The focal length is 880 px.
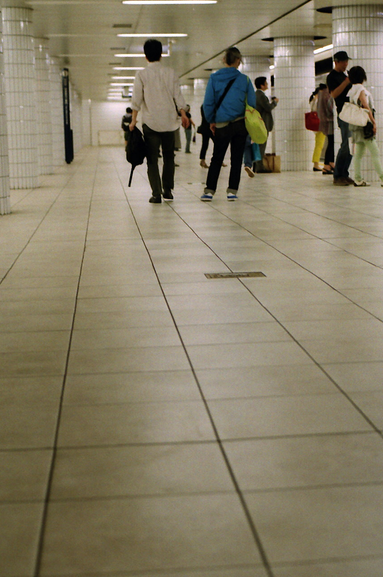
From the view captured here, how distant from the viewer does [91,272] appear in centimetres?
661

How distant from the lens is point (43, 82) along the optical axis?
68.2 ft

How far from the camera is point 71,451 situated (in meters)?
3.03

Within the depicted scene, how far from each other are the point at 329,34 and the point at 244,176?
5452mm

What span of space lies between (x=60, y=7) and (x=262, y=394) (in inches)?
543

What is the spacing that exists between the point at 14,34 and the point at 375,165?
7.26 metres

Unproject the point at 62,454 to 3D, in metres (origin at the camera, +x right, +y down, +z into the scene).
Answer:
(-0.44, 0.56, 3.00)

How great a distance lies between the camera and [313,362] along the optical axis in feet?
13.3

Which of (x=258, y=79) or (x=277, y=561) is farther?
(x=258, y=79)

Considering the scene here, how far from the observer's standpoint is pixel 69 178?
19094 millimetres

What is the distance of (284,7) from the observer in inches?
640

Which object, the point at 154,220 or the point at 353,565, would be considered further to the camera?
the point at 154,220

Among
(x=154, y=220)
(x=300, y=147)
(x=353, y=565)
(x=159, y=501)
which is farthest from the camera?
(x=300, y=147)

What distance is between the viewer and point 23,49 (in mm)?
16599

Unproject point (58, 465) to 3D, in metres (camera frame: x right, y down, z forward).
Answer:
(-0.44, 0.58, 2.91)

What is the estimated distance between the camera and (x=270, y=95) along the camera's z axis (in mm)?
34462

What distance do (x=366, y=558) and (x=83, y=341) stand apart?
8.51 ft

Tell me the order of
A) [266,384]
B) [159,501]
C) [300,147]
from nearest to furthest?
[159,501], [266,384], [300,147]

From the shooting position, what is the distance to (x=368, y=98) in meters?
14.3

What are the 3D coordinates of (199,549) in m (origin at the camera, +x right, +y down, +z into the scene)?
(0.02, 0.68, 2.29)

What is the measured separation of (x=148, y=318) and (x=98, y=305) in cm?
49

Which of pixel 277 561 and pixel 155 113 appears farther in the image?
pixel 155 113

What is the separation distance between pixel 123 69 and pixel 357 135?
2034cm
